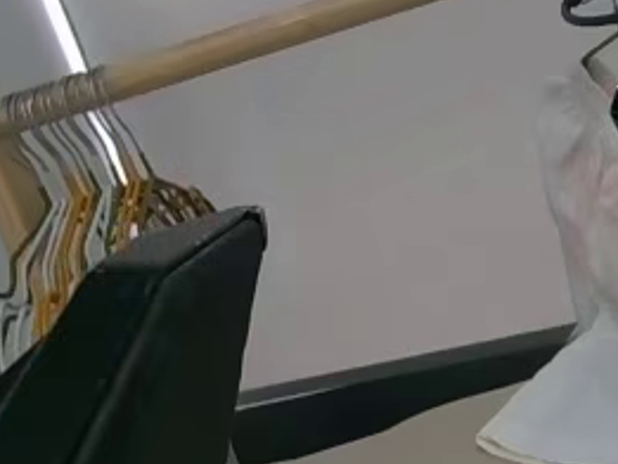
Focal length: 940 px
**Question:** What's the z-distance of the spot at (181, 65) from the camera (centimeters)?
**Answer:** about 70.7 centimeters

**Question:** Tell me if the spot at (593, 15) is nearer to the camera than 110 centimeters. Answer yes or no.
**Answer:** yes

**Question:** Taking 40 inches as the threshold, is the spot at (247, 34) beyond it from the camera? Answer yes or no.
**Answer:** no

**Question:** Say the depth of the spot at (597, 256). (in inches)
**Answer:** about 24.7 inches

